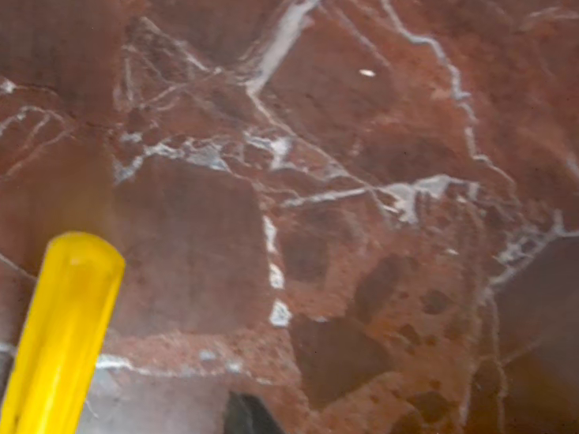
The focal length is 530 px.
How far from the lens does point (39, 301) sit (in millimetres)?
106

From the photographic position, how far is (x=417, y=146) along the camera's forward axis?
0.159 meters

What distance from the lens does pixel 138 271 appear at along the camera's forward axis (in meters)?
0.130

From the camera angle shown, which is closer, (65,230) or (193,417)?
(65,230)

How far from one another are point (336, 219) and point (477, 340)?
0.185 feet

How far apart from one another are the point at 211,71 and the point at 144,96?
1.8 centimetres

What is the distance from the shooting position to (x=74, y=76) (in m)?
0.112

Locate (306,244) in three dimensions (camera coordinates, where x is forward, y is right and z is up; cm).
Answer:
(15.0, 0.3, -0.6)

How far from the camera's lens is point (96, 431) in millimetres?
134

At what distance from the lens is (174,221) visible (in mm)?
132

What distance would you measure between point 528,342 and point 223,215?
100 millimetres

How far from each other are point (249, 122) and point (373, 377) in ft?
0.248

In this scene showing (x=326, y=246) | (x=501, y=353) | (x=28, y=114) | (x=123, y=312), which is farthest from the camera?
(x=501, y=353)

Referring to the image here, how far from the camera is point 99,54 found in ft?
0.374

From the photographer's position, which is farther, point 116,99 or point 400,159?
point 400,159

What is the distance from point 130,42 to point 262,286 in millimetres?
68

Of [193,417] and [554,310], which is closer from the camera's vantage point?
[193,417]

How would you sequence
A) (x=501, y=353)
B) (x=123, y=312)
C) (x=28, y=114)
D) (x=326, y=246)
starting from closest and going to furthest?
(x=28, y=114), (x=123, y=312), (x=326, y=246), (x=501, y=353)

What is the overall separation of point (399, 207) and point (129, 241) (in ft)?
0.241

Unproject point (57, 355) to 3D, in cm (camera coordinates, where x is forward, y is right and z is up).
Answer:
(10.7, -4.7, -2.8)

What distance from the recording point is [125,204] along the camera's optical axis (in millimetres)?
125

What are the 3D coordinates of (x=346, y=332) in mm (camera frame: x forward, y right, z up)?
(161, 12, -28)

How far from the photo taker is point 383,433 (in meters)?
0.174
